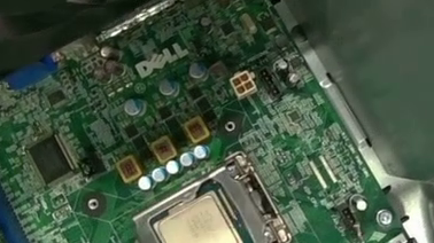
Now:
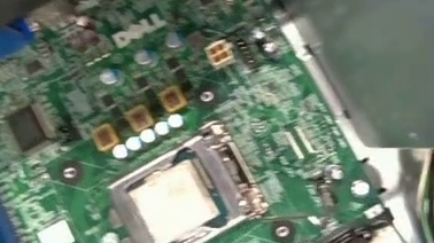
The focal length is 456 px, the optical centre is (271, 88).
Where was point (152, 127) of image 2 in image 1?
[176, 158]
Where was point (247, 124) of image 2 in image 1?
[271, 154]
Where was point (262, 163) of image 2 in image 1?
[286, 193]
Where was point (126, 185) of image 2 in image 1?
[151, 216]
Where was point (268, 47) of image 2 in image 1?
[291, 77]
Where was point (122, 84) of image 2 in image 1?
[145, 114]
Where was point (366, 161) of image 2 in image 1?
[389, 189]
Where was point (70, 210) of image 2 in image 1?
[93, 242]
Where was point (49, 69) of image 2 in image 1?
[72, 99]
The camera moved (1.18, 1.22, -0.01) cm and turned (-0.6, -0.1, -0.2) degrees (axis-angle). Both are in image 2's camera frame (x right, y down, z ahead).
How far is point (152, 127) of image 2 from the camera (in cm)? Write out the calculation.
Same point in image 1: (176, 158)
Lens distortion: small
Corrected for the turn = (176, 158) rotated by (0.6, 0.1, 0.2) degrees = (177, 153)
Shift in y = 153 - 127 = 26 px
Pixels from centre = 153 - 88 = 65 px
Depth = (focal length * move down - pixels from centre * move ahead) / shift = (456 * 1.22 - 65 * (-0.01)) / 26 = (556.32 - (-0.65)) / 26 = 556.97 / 26 = 21.4 cm
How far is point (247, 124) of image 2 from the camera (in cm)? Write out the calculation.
Same point in image 1: (271, 154)
Lens distortion: small
Corrected for the turn = (271, 154) rotated by (0.6, 0.1, 0.2) degrees = (272, 149)
Shift in x = 272 - 247 = 25 px
Pixels from centre = 272 - 271 = 1 px
Depth = (focal length * move right - pixels from centre * move ahead) / shift = (456 * 1.18 - 1 * (-0.01)) / 25 = (538.08 - (-0.01)) / 25 = 538.09 / 25 = 21.5 cm
